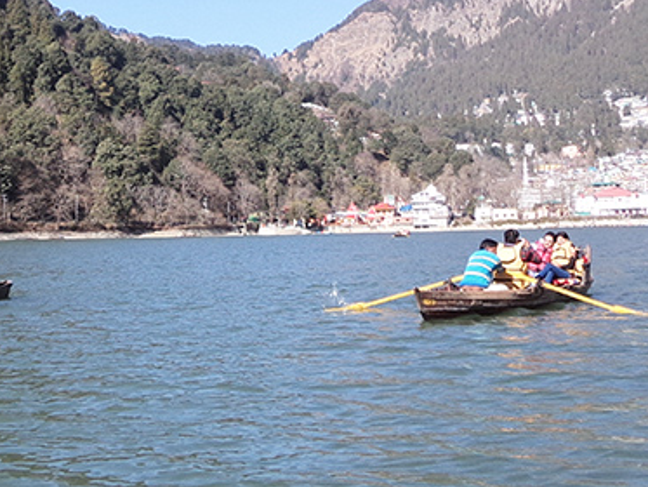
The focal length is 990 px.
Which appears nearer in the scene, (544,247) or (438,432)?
(438,432)

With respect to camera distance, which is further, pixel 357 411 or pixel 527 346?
pixel 527 346

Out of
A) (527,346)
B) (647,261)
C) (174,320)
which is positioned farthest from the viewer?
(647,261)

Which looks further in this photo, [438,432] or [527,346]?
[527,346]

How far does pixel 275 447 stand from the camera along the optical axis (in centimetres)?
1079

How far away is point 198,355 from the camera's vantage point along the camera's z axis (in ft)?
58.9

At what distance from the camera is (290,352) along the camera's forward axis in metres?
18.6

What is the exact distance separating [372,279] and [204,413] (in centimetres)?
2895

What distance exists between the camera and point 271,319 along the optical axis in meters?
24.9

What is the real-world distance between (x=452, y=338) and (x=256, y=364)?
4.95 m

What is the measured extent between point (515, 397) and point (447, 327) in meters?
7.79

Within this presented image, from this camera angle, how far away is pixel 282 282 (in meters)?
38.9

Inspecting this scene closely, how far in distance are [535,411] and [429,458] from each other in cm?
306

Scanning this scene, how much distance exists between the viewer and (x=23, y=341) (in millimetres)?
19196

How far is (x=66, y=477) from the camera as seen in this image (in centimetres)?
927

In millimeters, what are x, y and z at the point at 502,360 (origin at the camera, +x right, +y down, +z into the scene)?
(2906, 1945, 17428)

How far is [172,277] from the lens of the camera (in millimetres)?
42018

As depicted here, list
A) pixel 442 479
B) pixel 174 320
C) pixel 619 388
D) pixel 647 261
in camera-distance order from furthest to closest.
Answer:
pixel 647 261
pixel 174 320
pixel 619 388
pixel 442 479

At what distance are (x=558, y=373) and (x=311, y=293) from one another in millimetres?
17746

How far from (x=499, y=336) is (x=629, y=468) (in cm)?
1023

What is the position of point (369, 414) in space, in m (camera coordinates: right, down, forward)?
(0.53, 2.13, 12.76)

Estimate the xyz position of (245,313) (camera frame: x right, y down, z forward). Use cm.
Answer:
(-207, 185, 2625)

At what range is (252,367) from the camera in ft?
54.4
